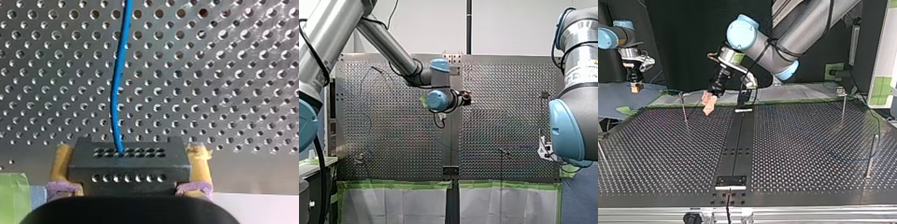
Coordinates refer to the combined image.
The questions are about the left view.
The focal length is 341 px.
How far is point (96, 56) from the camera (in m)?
0.34
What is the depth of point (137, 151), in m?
0.13
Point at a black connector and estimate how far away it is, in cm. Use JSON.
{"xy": [129, 165], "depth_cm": 12.0}
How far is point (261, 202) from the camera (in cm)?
41.7
